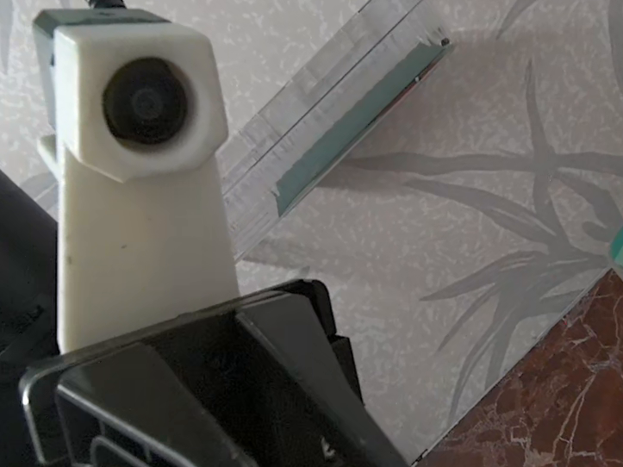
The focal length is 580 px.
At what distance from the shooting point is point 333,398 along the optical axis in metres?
0.130

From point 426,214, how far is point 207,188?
1.856 ft

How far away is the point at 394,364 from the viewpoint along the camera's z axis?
76.1 cm

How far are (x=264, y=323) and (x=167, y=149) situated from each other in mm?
49

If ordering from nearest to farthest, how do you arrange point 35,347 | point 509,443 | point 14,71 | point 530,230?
1. point 35,347
2. point 509,443
3. point 14,71
4. point 530,230

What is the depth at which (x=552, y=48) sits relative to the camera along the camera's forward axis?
65.8cm

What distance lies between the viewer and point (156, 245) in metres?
0.165

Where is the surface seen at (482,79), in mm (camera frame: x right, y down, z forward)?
(203, -169, 665)

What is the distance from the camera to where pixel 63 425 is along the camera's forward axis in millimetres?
141

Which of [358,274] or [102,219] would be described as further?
[358,274]

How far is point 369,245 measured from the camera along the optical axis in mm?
717

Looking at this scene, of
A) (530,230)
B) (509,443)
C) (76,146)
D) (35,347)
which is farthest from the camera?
(530,230)

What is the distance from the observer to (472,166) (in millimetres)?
692

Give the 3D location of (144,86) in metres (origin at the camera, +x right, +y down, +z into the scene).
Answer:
(-0.039, -0.033, 0.149)

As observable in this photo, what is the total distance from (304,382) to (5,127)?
62.7 centimetres

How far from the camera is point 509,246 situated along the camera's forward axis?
28.34 inches

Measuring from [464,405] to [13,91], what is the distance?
637 mm

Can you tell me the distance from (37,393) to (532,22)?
65.4 centimetres

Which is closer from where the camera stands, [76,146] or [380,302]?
[76,146]

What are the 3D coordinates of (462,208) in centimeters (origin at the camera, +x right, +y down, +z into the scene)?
(19.0, -2.9, 70.6)

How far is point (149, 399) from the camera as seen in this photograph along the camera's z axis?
5.16 inches

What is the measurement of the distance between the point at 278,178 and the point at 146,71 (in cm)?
49.2

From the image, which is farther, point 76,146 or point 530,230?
point 530,230
